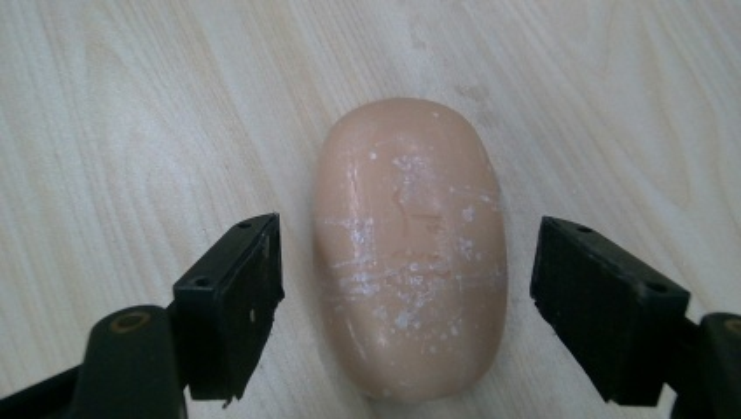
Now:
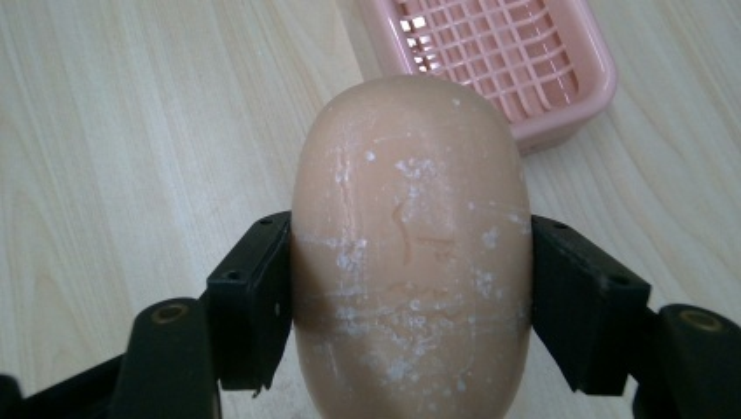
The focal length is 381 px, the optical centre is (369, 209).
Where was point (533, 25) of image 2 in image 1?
out of view
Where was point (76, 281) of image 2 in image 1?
[144, 56]
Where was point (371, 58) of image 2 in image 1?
out of view
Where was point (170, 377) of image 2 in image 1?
on the gripper
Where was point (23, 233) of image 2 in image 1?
[63, 0]
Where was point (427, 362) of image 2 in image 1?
moved
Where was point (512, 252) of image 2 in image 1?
moved
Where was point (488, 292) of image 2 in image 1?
moved
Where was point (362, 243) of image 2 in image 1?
moved
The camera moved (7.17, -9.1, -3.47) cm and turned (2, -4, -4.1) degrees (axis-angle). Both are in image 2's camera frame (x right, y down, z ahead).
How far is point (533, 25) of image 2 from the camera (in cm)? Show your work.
Match in image 1: out of view, so can't triangulate
Depth ≈ 17.4 cm
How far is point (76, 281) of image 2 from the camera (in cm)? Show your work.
Match in image 1: (144, 56)
Lens distortion: small
With the camera's turn undone = (144, 56) rotated by (-2, 4, 4.1) degrees = (192, 63)
Parallax in y = 63 − 281 = -218 px
Pixels from centre = 63 − 209 = -146 px
Depth = (focal length × move down − pixels from centre × move ahead) ÷ parallax = (381 × (-9.1) − (-146) × (-3.47)) ÷ (-218) = (-3467.1 − 506.62) ÷ (-218) = -3973.72 ÷ (-218) = 18.2 cm
